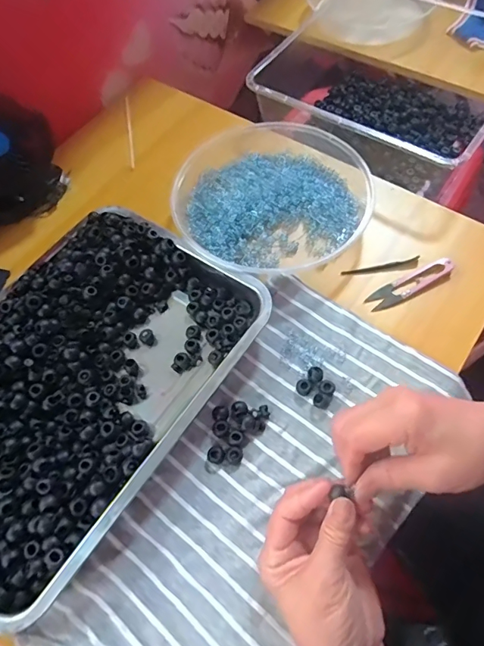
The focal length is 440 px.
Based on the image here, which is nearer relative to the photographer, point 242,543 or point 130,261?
point 242,543

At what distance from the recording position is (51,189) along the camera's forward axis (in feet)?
1.842

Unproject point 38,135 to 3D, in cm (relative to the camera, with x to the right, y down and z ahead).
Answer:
(-24.5, -22.6, 52.1)

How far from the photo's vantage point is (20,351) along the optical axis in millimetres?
422

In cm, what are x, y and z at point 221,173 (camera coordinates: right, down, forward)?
(-2.6, -19.2, 55.5)

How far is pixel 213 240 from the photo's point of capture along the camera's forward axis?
499 mm

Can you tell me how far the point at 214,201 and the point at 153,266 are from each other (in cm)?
11.9

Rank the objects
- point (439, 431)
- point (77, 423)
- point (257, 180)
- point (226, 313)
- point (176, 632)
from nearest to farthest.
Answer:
point (439, 431), point (176, 632), point (77, 423), point (226, 313), point (257, 180)

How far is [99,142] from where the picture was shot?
0.618 m

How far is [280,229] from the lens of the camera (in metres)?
0.512

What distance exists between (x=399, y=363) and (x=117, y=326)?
0.941ft

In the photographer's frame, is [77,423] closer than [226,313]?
Yes

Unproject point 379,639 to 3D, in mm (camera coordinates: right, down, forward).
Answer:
(96, 220, 324)

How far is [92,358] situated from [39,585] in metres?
0.188

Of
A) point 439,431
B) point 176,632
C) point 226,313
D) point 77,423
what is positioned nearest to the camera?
point 439,431

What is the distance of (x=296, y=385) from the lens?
1.423 ft

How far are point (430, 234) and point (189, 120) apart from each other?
37.3 centimetres

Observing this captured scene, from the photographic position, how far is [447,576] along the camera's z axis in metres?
0.399

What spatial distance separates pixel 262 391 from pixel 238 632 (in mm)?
188

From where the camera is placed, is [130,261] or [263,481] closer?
[263,481]

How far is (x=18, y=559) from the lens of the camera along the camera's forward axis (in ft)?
1.188

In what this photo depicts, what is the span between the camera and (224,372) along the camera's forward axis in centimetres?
41.2

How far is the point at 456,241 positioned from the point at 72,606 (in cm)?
50.9
